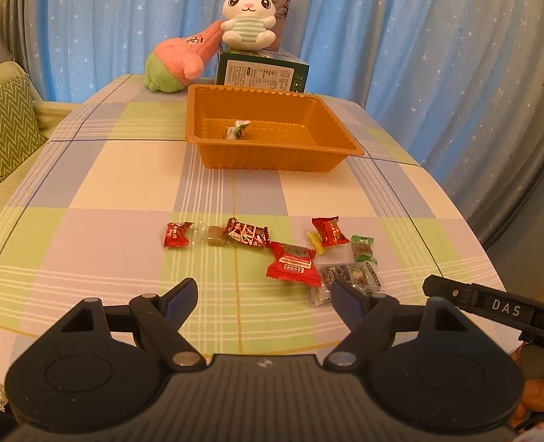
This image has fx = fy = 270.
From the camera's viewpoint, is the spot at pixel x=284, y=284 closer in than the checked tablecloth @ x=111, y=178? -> Yes.
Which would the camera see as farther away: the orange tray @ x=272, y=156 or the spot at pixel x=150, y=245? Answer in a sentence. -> The orange tray @ x=272, y=156 sits farther back.
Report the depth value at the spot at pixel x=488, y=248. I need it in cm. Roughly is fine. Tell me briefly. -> Estimated at 109 cm.
